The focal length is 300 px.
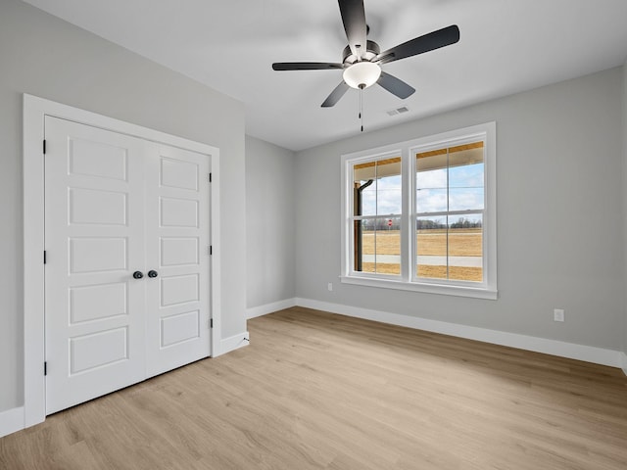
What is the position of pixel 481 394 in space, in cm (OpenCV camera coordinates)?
(133, 126, 233)

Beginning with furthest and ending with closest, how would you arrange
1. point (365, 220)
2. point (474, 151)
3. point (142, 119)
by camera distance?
point (365, 220) > point (474, 151) > point (142, 119)

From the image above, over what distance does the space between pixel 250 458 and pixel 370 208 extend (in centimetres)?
359

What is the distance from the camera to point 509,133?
3.32 m

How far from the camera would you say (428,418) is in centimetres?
202

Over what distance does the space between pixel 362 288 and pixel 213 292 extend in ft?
7.62

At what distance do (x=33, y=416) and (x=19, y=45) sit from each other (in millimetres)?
2469

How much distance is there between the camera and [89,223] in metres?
2.25

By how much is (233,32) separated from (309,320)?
142 inches

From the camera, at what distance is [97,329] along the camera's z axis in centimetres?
229

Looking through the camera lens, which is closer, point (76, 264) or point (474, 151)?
point (76, 264)

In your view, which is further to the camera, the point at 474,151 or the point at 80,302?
the point at 474,151

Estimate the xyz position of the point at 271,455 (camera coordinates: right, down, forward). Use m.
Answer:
(-0.24, 1.26, 1.69)

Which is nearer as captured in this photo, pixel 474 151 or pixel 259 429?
pixel 259 429

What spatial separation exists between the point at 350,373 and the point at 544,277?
230 cm

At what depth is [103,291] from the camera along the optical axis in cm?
232

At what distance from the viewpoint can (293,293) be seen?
5.37 m

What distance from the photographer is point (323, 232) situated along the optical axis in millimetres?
5004

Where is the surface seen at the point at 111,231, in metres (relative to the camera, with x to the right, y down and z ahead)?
(-1.62, -0.03, 2.36)

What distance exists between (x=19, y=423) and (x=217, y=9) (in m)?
3.05

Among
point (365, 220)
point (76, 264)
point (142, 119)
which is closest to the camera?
point (76, 264)

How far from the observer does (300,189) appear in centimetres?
532

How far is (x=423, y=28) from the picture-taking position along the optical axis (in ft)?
7.33
